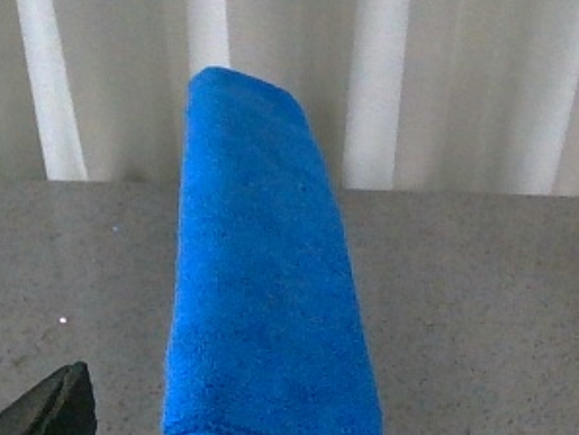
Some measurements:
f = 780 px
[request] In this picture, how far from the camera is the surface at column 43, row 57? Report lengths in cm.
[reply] 67.2 cm
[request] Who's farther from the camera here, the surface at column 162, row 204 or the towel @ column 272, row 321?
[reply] The surface at column 162, row 204
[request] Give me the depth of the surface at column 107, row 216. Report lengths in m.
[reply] 0.691 m
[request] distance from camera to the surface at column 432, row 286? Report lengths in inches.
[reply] 23.7 in
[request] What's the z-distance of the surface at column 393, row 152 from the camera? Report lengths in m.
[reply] 0.720 m
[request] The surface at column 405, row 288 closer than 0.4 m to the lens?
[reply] No
